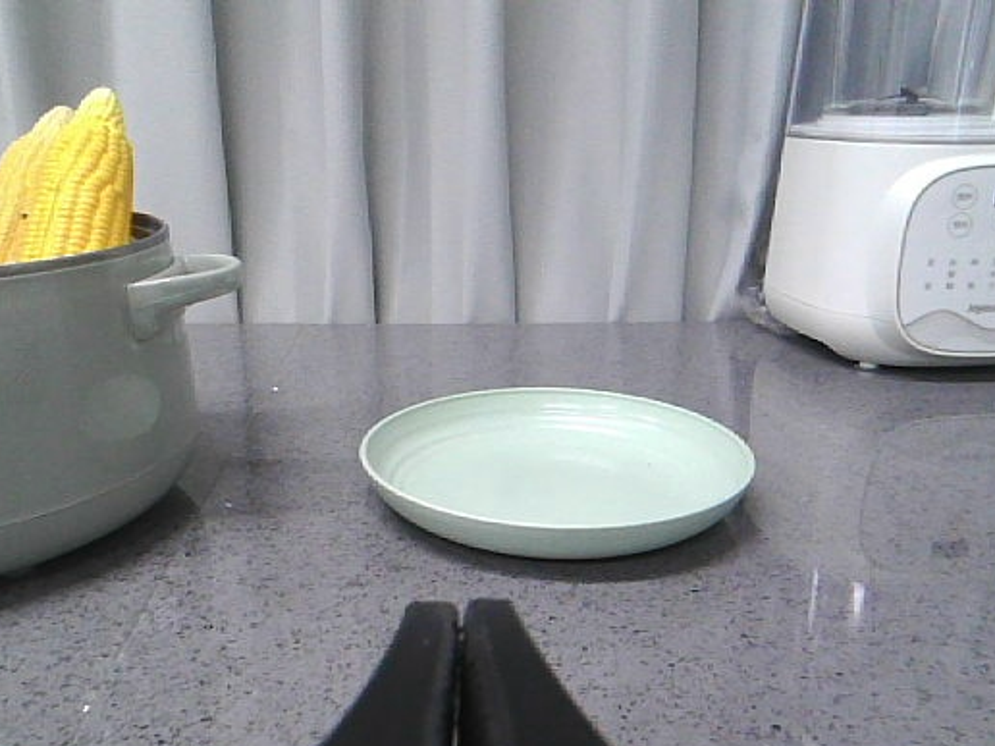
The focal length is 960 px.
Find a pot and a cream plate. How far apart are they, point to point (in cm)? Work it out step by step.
Pot: pixel (24, 405), depth ≈ 37.6 cm
Cream plate: pixel (546, 473), depth ≈ 51.5 cm
Offset in the image plane ≈ 21.9 cm
Depth offset = 51.5 - 37.6 = 13.9 cm
Total distance = sqrt(offset in the image plane^2 + depth offset^2) = sqrt(21.9^2 + 13.9^2) = 25.9 cm
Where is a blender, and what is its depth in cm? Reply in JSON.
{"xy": [922, 245], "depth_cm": 65.8}
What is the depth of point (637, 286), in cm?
88.0
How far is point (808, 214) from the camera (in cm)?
73.7
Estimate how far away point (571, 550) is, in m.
0.41
